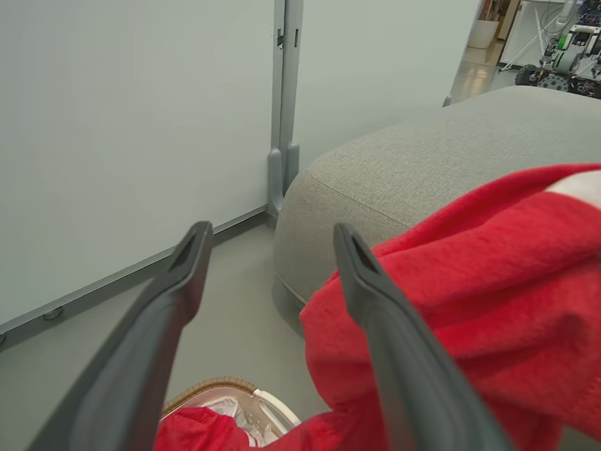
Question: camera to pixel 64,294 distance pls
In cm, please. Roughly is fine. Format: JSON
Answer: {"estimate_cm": 52}

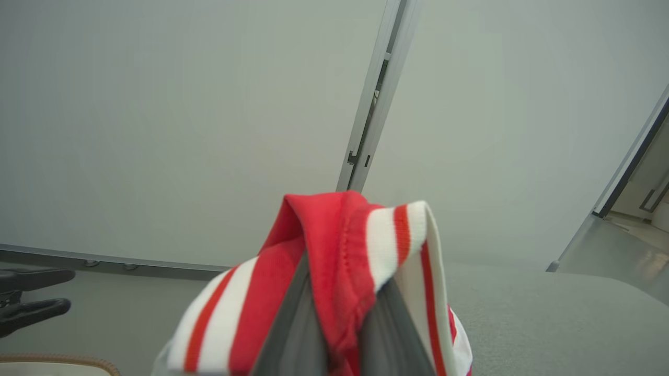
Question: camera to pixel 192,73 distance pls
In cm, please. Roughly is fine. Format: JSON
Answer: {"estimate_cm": 56}

